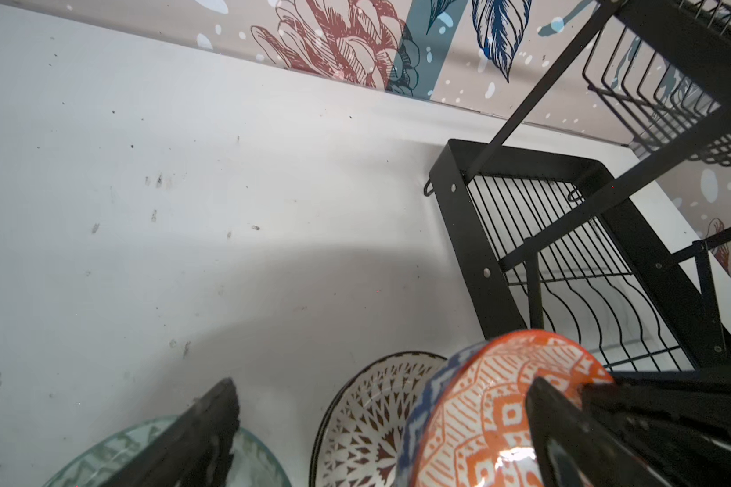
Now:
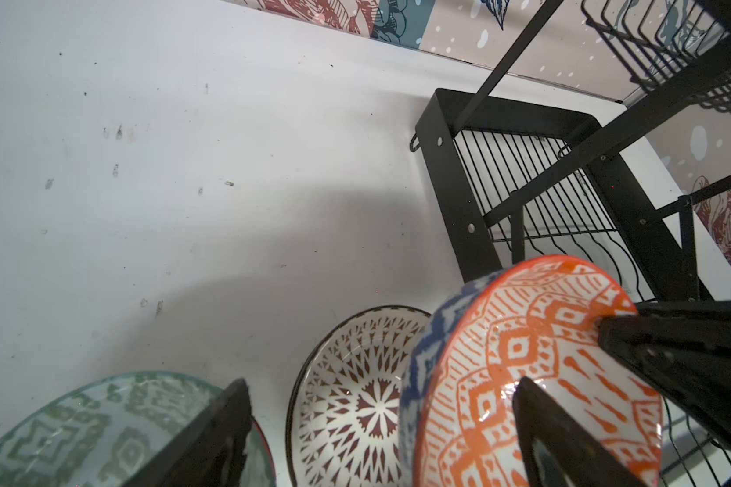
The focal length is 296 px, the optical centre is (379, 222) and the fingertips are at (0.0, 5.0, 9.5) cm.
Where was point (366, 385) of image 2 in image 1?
[386, 434]
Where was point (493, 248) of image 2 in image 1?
[509, 292]
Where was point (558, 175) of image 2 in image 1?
[572, 225]
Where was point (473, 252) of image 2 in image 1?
[489, 297]
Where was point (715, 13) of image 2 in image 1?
[704, 87]
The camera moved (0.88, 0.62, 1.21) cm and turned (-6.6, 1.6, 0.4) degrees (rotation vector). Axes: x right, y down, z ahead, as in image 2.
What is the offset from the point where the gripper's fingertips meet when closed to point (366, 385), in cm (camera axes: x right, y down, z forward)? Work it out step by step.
Match in image 1: (386, 434)
Lens distortion: small
Corrected for the turn = (386, 434) rotated by (6.6, -1.6, -0.4) degrees = (379, 386)
Disparity in x = 379 - 366 = 13 px
Pixels from centre = 379 - 379 = 0 px
Depth = (focal length × move right - pixels from centre × move ahead) / disparity = (296 × 0.88 - 0 × 1.21) / 13 = (260.48 - 0) / 13 = 260.48 / 13 = 20.0 cm
Right of the camera ≈ -0.9 cm
Down from the camera ≈ 10.3 cm
Offset = (right, down, depth) - fingertips = (-0.9, 10.3, 20.0) - (0.0, 5.0, 9.5) = (-0.9, 5.3, 10.5) cm
Would the fingertips close on that exact spot? no
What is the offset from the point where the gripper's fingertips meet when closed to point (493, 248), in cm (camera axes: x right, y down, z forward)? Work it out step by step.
Match in image 1: (509, 292)
Lens distortion: small
Corrected for the turn = (509, 292) rotated by (6.6, -1.6, -0.4) degrees = (497, 255)
Disparity in y = 255 - 248 = 7 px, too small to triangulate
Depth by eye ≈ 24.3 cm
Right of the camera = (x - centre x) × depth / focal length = (493 - 379) × 24.3 / 296 = 9.4 cm
Down from the camera = (y - centre y) × depth / focal length = (248 - 222) × 24.3 / 296 = 2.1 cm
Offset = (right, down, depth) - fingertips = (9.4, 2.1, 24.3) - (0.0, 5.0, 9.5) = (9.4, -2.9, 14.8) cm
Would the fingertips close on that exact spot? no
